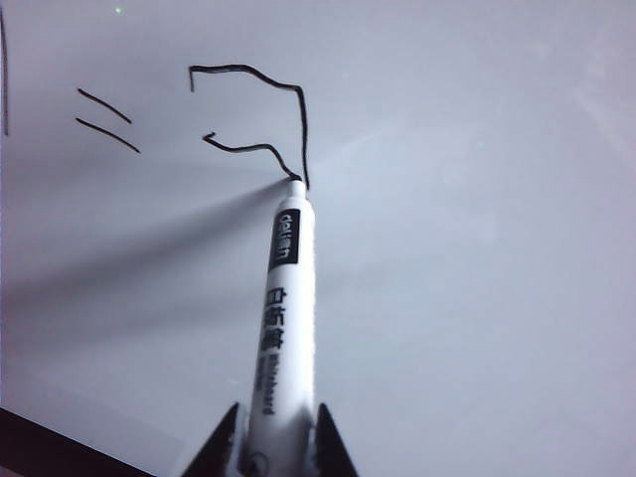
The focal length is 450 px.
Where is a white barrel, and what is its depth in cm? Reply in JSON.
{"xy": [281, 416], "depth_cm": 9.9}
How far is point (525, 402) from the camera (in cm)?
22.0
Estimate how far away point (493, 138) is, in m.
0.156
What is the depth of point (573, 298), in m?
0.181
